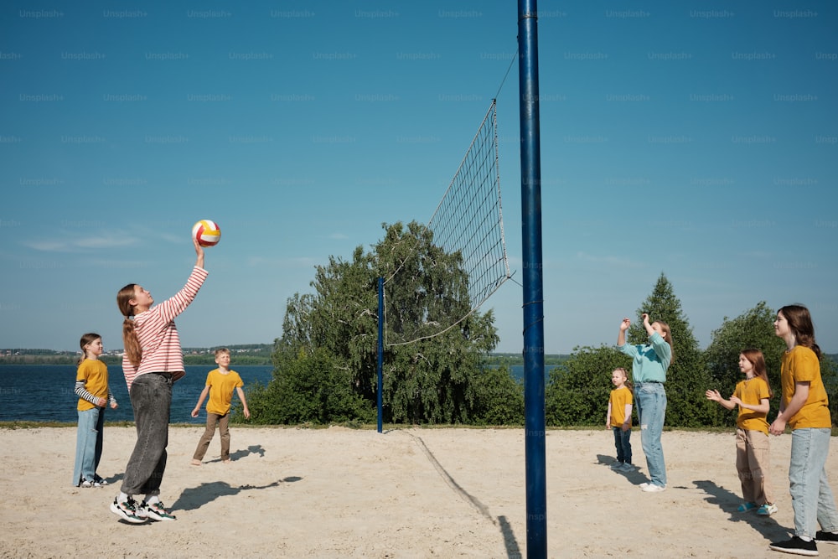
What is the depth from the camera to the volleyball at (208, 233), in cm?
507.8
